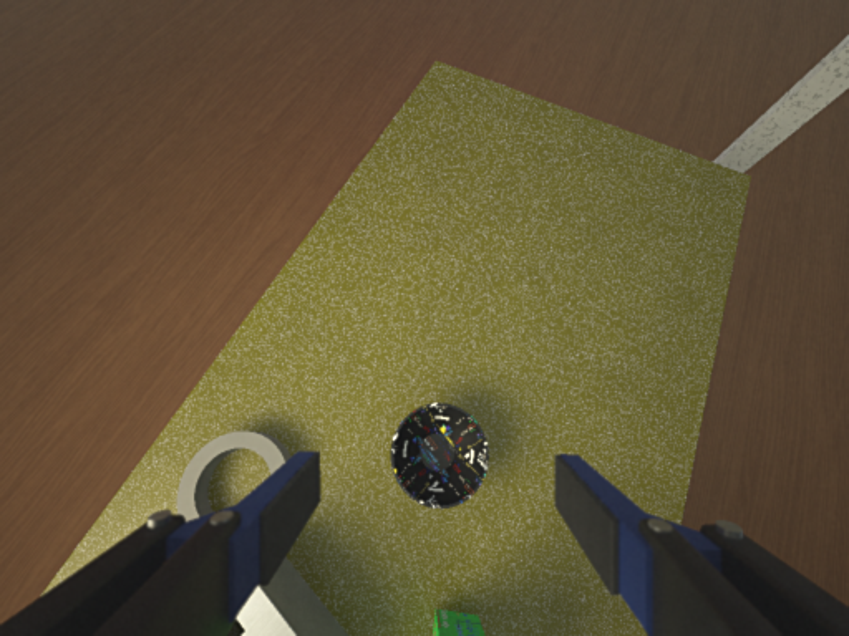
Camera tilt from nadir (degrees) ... 20°
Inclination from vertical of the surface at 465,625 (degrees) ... 0°
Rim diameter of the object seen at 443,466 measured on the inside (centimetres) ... 9.5 centimeters
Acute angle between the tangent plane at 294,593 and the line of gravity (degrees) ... 0°
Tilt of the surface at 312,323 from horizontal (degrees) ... 0°
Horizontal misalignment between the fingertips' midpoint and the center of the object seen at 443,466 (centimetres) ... 1.8 centimeters
